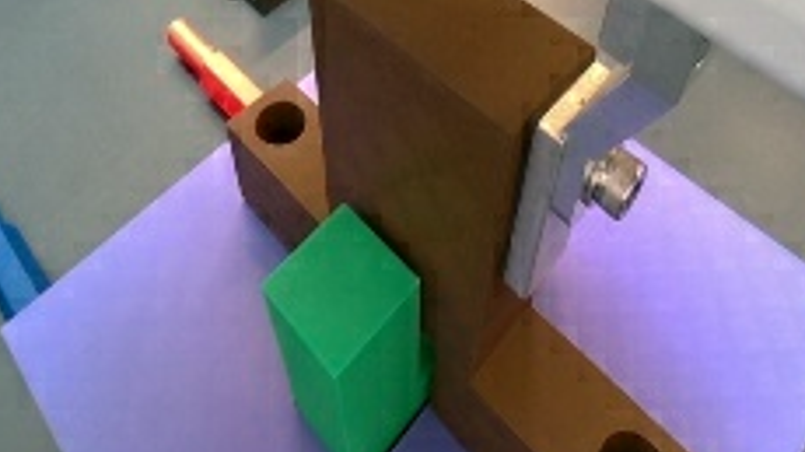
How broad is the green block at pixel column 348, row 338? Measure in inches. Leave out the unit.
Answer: 2.4
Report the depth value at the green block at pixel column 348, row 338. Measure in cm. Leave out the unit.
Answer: 13.7
